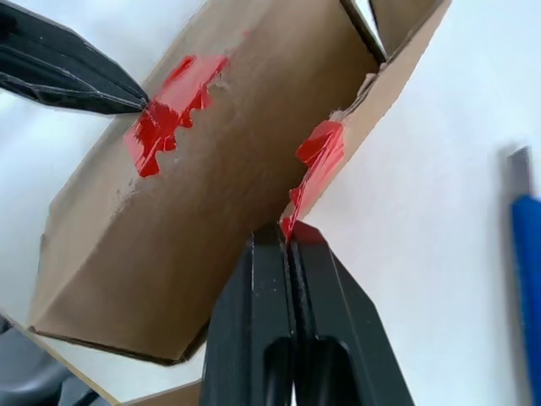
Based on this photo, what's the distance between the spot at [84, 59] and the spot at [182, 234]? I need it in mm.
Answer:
87 mm.
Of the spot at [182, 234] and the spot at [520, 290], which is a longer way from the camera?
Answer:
The spot at [520, 290].
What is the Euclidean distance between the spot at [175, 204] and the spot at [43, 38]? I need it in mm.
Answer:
90 mm.
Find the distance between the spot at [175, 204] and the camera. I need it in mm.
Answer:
106 mm.
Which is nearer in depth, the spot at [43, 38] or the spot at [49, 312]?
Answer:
The spot at [49, 312].
